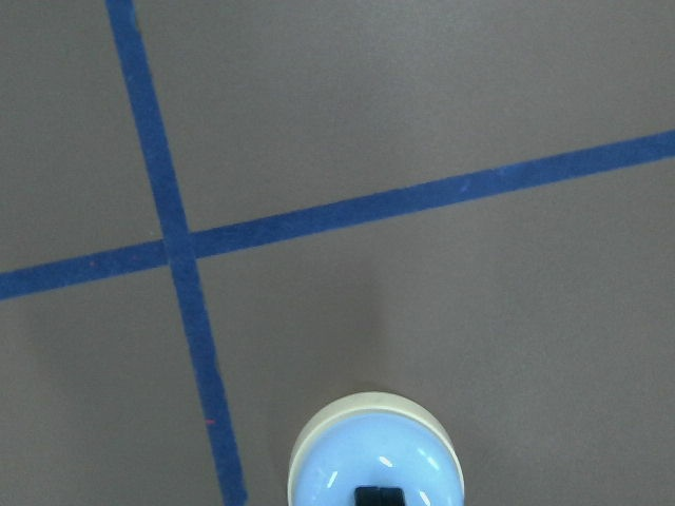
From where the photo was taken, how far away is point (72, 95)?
0.594ft

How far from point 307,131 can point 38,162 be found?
0.334ft

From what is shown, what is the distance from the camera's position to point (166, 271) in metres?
0.186

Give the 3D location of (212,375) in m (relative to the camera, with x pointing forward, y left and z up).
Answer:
(0.189, 0.049, -0.049)

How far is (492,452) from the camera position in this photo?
0.192m

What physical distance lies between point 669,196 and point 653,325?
0.050 metres

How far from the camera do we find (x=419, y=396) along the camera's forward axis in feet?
0.625

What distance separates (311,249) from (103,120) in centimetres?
9.1

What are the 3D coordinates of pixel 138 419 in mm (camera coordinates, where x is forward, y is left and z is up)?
(190, 78, -66)

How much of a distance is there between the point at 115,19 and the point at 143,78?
0.94 inches

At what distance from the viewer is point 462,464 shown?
7.58 inches

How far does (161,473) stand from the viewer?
191 mm

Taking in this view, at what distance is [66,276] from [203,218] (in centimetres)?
5.7

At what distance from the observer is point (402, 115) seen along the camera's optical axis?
184 millimetres

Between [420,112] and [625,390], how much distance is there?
0.136m

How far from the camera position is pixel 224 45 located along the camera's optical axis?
18.1cm

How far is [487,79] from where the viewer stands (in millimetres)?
183

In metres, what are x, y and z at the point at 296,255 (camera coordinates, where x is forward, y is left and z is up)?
(0.186, 0.016, -0.002)
